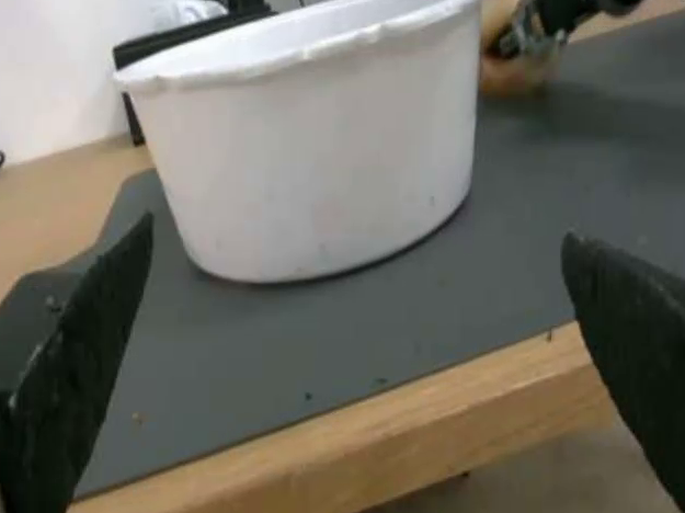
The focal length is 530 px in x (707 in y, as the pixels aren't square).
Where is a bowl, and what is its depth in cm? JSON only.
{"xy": [315, 138], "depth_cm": 24.3}
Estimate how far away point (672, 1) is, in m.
0.678
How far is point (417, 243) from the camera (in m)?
0.296
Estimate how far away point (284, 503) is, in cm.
20.0
